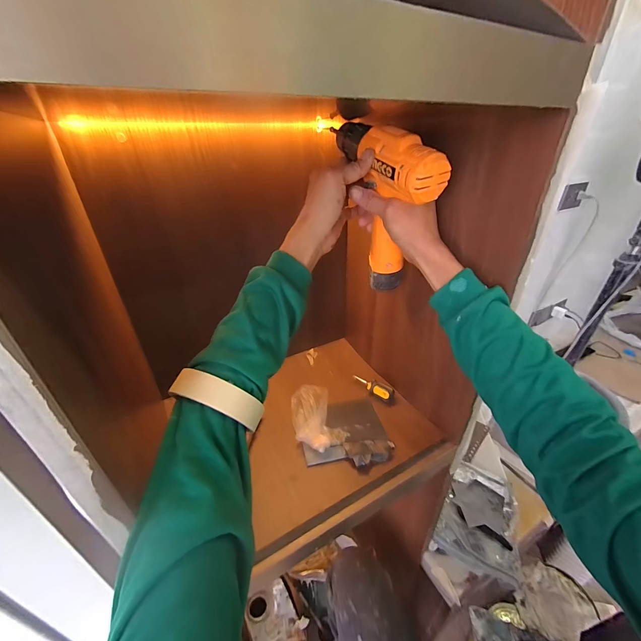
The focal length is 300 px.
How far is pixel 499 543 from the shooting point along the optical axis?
2.245 feet

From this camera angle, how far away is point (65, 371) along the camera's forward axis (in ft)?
0.566

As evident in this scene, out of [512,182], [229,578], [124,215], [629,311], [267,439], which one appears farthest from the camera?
[629,311]

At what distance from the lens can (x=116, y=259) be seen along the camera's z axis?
0.412 m

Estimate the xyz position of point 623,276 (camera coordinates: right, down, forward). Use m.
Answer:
(0.829, -0.119, 0.821)

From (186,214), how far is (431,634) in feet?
3.660

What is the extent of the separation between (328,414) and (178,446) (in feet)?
1.088

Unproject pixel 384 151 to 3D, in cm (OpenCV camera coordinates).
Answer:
(7.2, -18.9, 33.6)

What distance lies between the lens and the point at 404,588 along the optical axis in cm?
82.2

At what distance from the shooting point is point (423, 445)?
0.475 m

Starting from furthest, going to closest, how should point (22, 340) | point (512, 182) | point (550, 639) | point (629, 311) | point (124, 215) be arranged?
point (629, 311), point (550, 639), point (124, 215), point (512, 182), point (22, 340)

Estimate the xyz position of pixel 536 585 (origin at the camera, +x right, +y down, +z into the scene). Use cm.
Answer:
(56.8, 69.8, 79.0)

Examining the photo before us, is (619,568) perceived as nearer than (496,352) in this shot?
Yes

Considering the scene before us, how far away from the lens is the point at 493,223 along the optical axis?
0.337 metres

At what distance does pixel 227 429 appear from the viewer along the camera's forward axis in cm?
26.6

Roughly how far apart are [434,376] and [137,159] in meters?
0.520

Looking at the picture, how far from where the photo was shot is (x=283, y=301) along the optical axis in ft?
1.039

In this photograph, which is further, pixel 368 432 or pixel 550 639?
pixel 550 639

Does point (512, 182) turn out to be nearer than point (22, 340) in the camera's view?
No

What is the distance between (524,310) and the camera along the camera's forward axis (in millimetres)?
1214

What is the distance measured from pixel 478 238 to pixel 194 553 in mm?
400

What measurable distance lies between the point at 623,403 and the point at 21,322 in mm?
1516

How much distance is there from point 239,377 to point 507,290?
309mm
